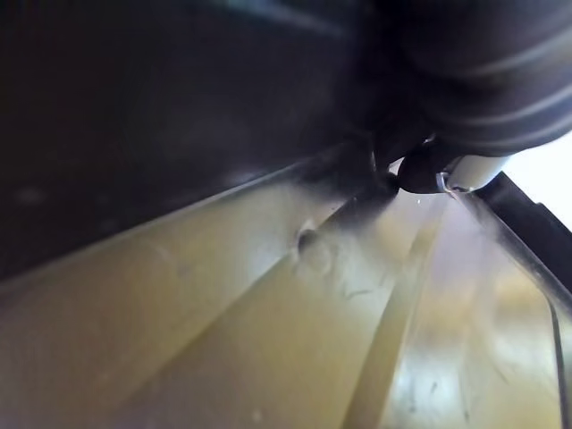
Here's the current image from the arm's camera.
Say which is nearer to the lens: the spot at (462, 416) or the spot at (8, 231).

spot at (8, 231)

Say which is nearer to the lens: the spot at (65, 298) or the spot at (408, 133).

spot at (65, 298)

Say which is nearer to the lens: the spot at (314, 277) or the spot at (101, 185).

spot at (101, 185)

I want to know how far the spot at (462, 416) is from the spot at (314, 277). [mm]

75

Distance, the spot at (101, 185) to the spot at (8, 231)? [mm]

21

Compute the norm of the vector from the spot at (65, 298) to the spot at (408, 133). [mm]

127

